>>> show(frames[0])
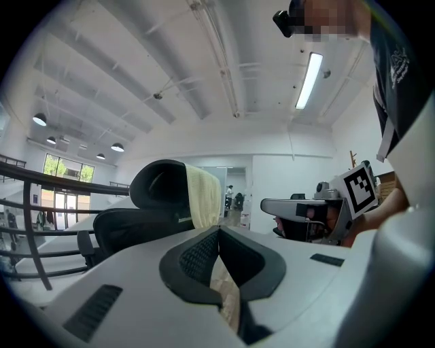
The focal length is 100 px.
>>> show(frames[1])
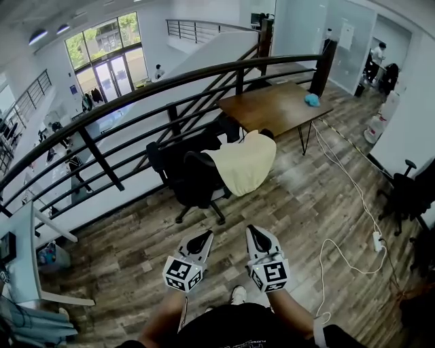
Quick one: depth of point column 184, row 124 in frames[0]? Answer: 3.53 meters
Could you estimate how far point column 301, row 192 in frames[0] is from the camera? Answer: 2.20 meters
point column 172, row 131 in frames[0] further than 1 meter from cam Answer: yep
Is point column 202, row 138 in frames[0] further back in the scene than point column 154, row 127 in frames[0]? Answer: nope
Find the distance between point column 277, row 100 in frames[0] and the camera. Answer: 2.15 meters
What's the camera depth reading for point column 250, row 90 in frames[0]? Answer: 2.02 meters
